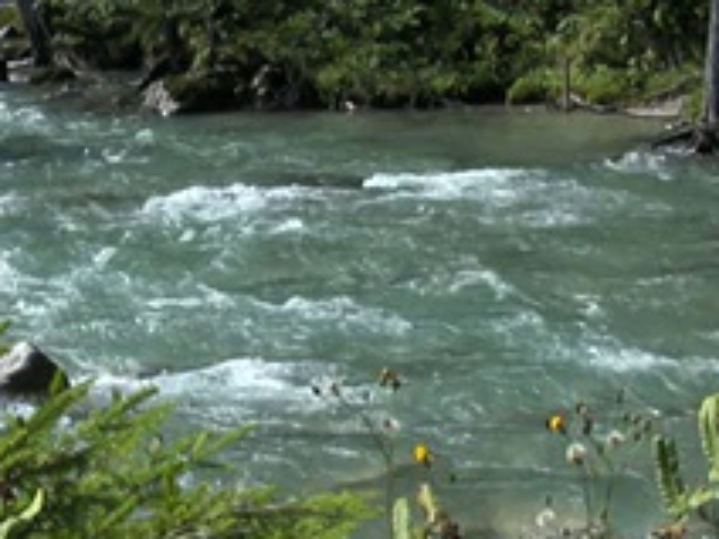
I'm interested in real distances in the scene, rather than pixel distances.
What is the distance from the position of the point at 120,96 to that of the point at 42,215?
23.7ft

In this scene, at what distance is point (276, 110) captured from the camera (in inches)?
936

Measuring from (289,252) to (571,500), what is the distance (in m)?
6.32

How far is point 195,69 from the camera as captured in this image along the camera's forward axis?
24.7 metres

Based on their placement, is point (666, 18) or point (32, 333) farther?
point (666, 18)

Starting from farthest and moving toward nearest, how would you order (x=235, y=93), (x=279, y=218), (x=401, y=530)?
(x=235, y=93) → (x=279, y=218) → (x=401, y=530)

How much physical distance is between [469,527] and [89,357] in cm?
421

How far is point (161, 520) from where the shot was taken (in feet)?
9.49

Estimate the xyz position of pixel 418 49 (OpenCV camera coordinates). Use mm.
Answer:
(763, -2888, 24913)

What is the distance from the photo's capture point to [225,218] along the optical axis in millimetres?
17408

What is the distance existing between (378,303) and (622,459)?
13.4ft

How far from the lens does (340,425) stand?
11.4m

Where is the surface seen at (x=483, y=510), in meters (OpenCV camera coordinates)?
(0.64, 1.25, 9.91)

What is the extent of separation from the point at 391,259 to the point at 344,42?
9419mm

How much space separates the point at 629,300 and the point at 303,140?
7.92m

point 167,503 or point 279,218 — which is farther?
point 279,218

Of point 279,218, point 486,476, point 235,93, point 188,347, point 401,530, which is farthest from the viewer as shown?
point 235,93

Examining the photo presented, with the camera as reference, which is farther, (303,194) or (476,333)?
(303,194)

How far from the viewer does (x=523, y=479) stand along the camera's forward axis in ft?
34.2

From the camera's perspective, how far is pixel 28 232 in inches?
673

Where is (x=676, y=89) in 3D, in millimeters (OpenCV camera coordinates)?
(3689, -2108, 22640)

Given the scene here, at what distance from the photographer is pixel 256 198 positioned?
717 inches

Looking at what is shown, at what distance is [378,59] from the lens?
24.2m
